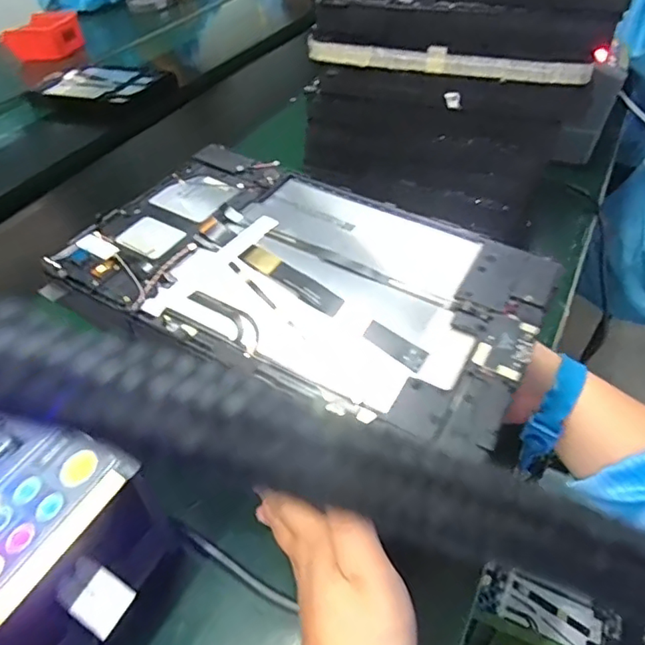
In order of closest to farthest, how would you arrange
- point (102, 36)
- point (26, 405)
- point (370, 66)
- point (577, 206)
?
1. point (26, 405)
2. point (370, 66)
3. point (577, 206)
4. point (102, 36)

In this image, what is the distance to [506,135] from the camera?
48.9 centimetres

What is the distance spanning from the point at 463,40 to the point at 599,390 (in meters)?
0.306

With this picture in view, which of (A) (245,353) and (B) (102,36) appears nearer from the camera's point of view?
(A) (245,353)

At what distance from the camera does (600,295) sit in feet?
3.148

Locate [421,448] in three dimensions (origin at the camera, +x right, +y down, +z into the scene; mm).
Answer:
(39, 50, 208)

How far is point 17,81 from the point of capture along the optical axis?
1.232 meters

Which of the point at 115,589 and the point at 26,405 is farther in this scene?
the point at 26,405

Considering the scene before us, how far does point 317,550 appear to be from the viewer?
0.851ft

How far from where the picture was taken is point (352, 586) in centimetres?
23.7

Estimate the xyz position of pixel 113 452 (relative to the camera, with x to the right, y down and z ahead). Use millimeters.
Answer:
(-108, 67, 273)

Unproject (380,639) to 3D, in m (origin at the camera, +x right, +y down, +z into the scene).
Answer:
(0.025, 0.137, 0.230)

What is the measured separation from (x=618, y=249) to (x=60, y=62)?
1270 mm

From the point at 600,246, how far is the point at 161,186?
0.844m

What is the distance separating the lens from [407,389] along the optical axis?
229mm

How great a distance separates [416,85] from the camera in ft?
1.590

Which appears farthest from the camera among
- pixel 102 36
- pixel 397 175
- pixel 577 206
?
pixel 102 36

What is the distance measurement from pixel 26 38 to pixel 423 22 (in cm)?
114.0

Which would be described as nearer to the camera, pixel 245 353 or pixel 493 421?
pixel 493 421

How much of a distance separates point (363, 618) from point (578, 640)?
0.772 metres

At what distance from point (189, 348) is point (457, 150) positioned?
379 mm

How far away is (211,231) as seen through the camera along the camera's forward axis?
29.8 cm

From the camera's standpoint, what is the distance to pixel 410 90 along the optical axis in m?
0.490
